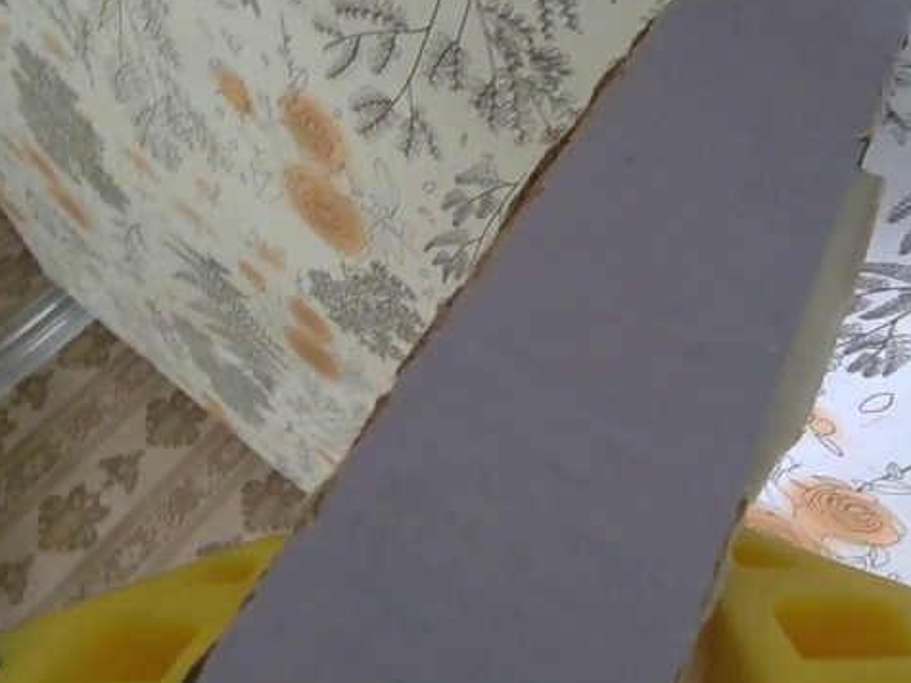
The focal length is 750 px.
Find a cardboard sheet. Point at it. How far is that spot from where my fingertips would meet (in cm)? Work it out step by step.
Where the fingertips would meet: pixel (483, 564), depth ≈ 9.3 cm
Cardboard sheet: pixel (495, 578), depth ≈ 6.0 cm
Forward = object depth − fingertip depth = 6.0 − 9.3 = -3.3 cm
Right of the fingertips ≈ 0.1 cm
Down from the fingertips ≈ -1.1 cm
Straight-line distance = √(forward² + right² + down²) = √((-3.3)² + 0.1² + (-1.1)²) = 3.5 cm
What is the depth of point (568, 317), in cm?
7.3
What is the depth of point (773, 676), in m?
0.06
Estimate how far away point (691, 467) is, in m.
0.07
